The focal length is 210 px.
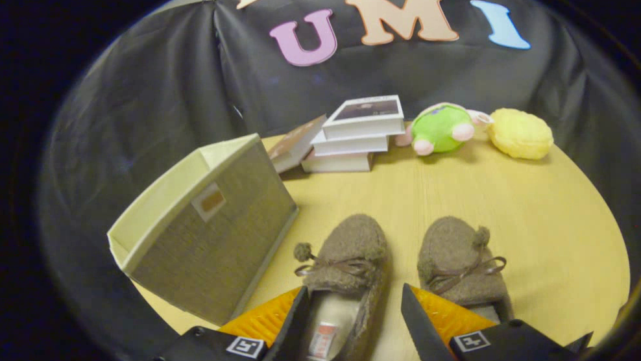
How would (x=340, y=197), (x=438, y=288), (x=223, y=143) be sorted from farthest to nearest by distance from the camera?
(x=340, y=197), (x=223, y=143), (x=438, y=288)

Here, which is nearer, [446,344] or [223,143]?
[446,344]

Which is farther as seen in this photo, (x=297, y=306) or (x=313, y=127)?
(x=313, y=127)

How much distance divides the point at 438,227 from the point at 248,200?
24.3 centimetres

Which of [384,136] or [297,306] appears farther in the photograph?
[384,136]

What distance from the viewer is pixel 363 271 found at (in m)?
0.167

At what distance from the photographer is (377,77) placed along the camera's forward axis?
0.729m

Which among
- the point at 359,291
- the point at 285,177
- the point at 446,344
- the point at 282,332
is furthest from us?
the point at 285,177

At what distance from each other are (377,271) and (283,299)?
0.329 ft

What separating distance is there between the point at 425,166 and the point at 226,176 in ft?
1.180

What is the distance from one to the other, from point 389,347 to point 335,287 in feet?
0.357

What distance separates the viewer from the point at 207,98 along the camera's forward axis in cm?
86.8

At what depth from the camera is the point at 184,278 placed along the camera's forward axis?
0.569ft

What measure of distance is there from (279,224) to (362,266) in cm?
20.8

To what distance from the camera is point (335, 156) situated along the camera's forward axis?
0.451 meters

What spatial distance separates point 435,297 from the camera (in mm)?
99

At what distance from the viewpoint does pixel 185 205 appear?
19.1 centimetres

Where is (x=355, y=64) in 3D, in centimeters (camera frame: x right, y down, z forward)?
(11.5, -54.1, 73.1)

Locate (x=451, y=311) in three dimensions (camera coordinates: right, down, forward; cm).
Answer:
(6.9, 8.0, 7.7)

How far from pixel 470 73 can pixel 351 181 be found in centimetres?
65.0

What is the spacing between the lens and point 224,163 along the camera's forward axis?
0.802ft

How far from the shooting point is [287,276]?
27.5cm

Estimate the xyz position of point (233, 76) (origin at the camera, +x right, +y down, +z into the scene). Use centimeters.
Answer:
(-46.8, -61.9, 90.7)
